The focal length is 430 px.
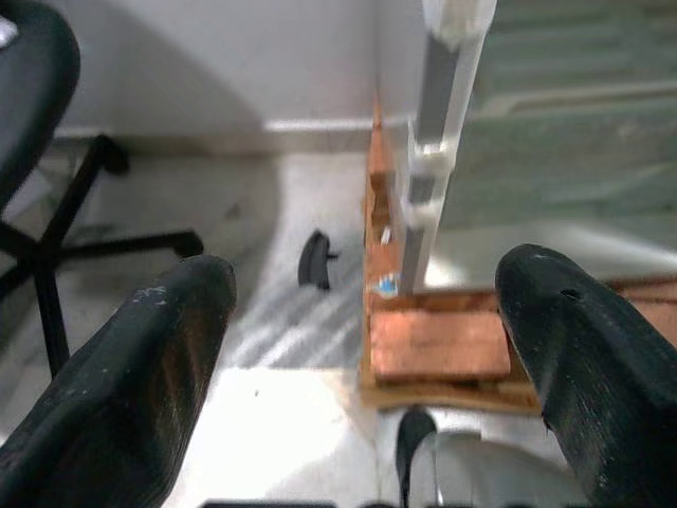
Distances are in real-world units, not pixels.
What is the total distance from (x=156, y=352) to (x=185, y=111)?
88.0 centimetres

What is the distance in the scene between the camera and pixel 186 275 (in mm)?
80

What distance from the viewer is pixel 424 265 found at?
1.594 ft

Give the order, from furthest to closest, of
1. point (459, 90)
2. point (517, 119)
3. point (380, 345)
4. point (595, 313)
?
point (380, 345)
point (517, 119)
point (459, 90)
point (595, 313)

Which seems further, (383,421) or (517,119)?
(383,421)

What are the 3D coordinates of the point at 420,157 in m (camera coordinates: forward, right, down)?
(0.301, 0.055, -0.069)

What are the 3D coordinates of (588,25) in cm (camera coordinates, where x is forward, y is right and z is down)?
(38.0, 22.2, -20.7)

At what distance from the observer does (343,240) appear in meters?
0.847

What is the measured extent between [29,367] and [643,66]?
99.3 cm

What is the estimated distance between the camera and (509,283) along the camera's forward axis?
91 mm

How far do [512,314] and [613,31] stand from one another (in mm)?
410

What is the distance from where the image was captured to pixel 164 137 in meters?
0.897

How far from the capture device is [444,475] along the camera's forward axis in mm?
306

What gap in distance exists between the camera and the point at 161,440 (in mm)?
66

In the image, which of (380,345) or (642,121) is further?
(380,345)

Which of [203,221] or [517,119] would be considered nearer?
[517,119]

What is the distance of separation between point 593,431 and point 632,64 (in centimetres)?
40.6

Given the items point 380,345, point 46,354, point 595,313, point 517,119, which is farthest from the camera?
point 46,354

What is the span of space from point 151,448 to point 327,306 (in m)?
0.732

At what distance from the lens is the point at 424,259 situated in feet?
1.551

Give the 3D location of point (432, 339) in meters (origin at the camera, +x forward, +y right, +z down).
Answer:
(0.623, 0.131, 0.121)

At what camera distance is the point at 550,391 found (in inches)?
3.17

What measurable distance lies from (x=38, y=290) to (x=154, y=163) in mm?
345
